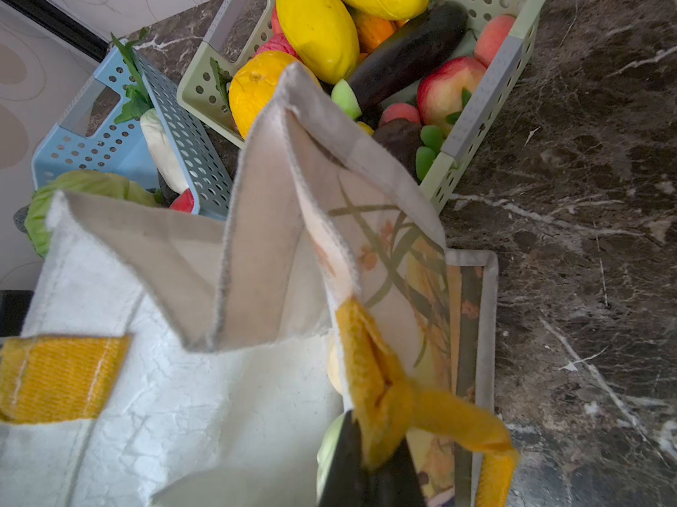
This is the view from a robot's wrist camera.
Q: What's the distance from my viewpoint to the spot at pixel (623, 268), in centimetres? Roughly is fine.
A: 20 centimetres
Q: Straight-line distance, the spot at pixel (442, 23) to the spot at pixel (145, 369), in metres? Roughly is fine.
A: 0.31 metres
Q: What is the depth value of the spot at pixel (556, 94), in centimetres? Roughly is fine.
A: 24 centimetres
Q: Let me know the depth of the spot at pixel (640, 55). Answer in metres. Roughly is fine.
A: 0.21 metres
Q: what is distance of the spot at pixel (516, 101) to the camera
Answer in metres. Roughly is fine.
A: 0.25 metres
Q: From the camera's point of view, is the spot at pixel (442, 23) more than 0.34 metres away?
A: no
